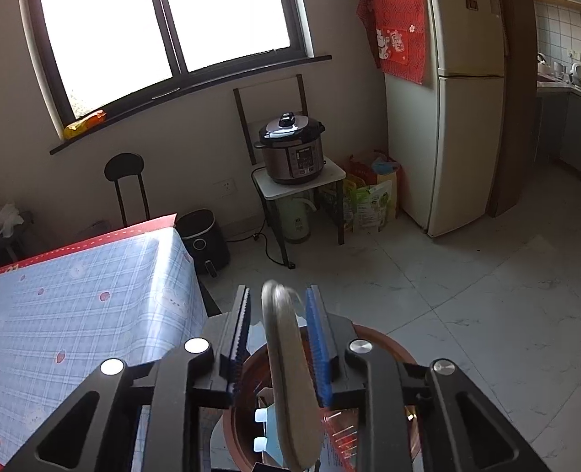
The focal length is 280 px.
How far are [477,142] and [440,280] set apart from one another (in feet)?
2.289

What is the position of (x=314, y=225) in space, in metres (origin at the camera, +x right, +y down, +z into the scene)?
(0.144, -0.064, 1.689)

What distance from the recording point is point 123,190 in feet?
4.377

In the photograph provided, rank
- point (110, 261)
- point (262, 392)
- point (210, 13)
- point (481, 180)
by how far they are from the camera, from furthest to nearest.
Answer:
point (481, 180)
point (210, 13)
point (110, 261)
point (262, 392)

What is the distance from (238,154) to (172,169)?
0.370 meters

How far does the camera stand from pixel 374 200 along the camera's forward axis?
4.740 feet

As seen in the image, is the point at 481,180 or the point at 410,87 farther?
the point at 481,180

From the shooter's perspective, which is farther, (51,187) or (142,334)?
(51,187)

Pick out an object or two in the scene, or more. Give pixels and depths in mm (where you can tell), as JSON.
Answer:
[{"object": "flattened can", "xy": [290, 374], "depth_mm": 98}, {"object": "bin", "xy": [405, 356]}]

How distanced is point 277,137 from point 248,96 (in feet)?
1.300

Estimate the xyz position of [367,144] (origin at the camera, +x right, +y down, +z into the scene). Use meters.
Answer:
(0.485, -0.560, 1.643)

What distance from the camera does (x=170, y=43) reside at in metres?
1.103

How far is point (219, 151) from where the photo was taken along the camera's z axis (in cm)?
142.4

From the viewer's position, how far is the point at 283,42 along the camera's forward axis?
1324 mm

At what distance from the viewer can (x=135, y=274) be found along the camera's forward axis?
498 mm

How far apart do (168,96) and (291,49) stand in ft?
2.407

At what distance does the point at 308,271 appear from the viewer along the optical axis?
4.676ft

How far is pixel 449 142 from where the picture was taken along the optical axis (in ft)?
3.471
